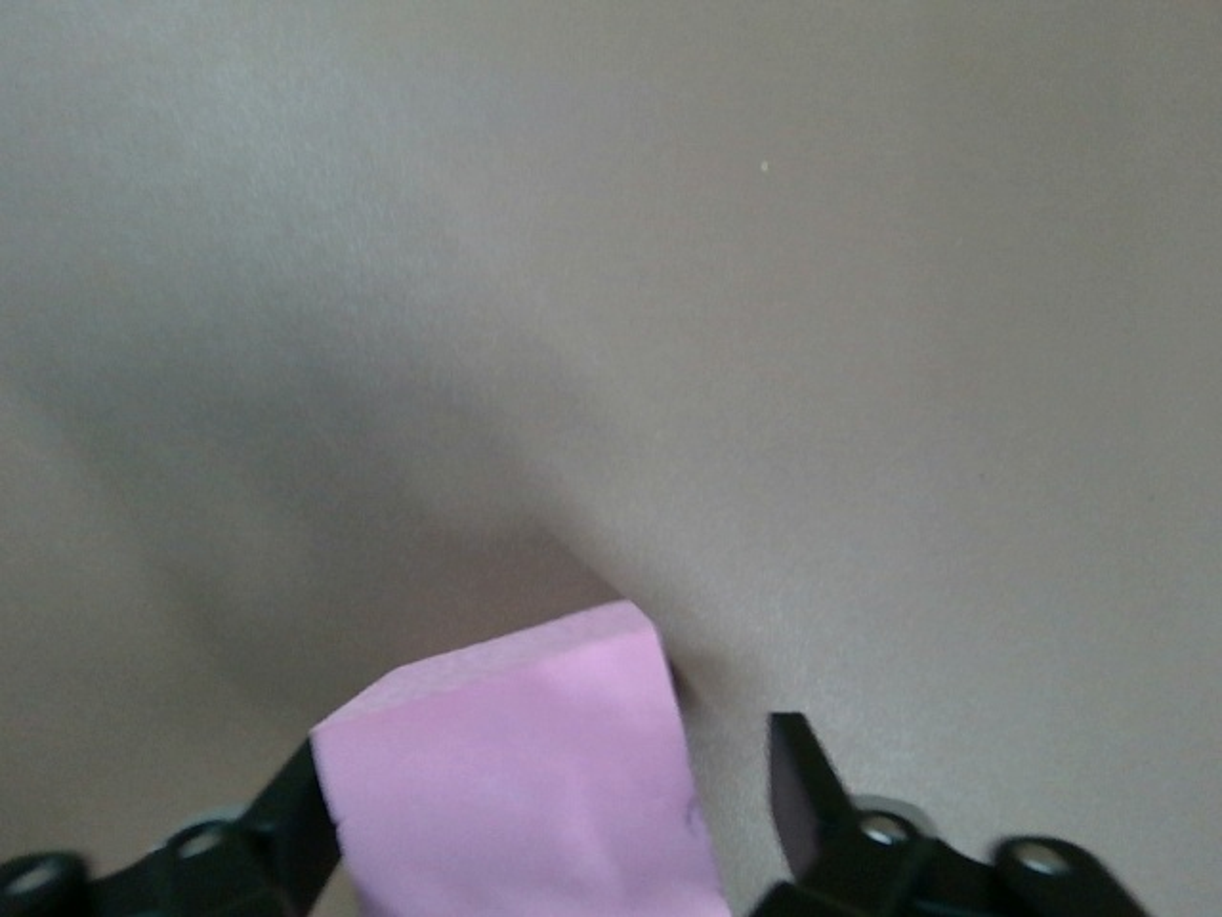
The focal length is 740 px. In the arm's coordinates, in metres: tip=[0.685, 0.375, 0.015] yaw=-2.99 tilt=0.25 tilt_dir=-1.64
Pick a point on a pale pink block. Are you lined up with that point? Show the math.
Pale pink block: pixel (506, 778)
Going straight down, the gripper lands at: (567, 730)
Gap right in the image ~ -0.010 m
Gap up in the image ~ 0.003 m
Image right, in the arm's axes = (cos(yaw), sin(yaw)) = (cos(-2.99), sin(-2.99)) = (-0.989, -0.151)
Image up, in the arm's axes = (-sin(yaw), cos(yaw)) = (0.151, -0.989)
Move = gap right * image right + gap up * image up = -0.010 * (-0.989, -0.151) + 0.003 * (0.151, -0.989) = (0.010, -0.001) m
Goal = tip + move = (0.685, 0.375) + (0.010, -0.001) = (0.695, 0.374) m
Length of the move = sqrt(0.010**2 + (-0.001)**2) = 0.010 m
Lined up (within 0.02 m)? 0.010 < 0.02, so yes
